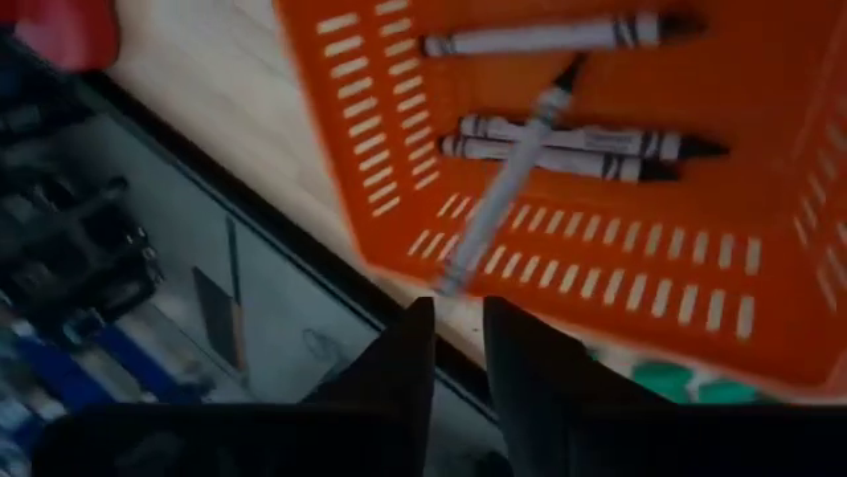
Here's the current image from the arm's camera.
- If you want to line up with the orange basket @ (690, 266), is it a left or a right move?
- Right
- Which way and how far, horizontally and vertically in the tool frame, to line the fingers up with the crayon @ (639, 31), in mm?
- 51 mm right; 71 mm up
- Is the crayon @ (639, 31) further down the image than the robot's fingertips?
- No
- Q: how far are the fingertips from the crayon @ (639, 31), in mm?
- ~95 mm
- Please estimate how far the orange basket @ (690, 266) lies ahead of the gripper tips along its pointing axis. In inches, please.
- ~1.1 in
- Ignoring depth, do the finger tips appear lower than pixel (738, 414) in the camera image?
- No
